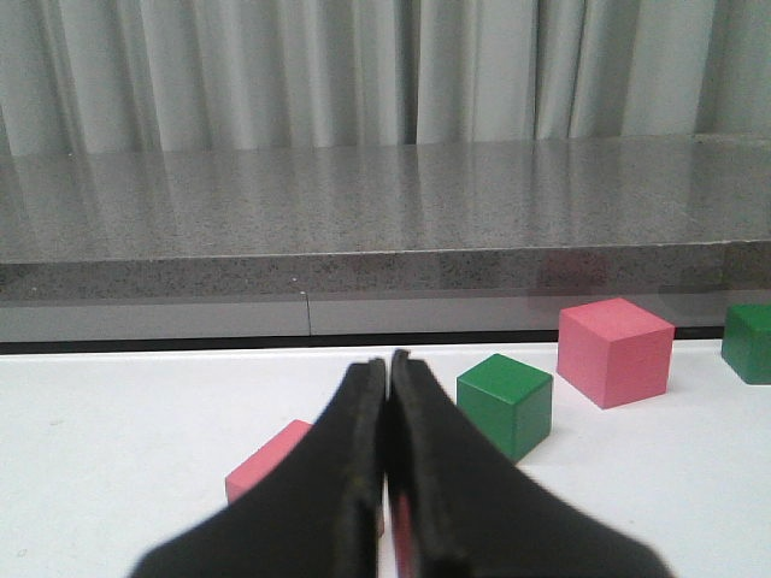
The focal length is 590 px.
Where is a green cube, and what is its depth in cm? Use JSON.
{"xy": [504, 394], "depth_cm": 39.6}
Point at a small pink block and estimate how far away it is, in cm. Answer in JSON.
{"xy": [614, 352], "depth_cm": 44.1}
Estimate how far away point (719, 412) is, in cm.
44.6
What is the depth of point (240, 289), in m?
0.549
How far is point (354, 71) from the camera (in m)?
1.077
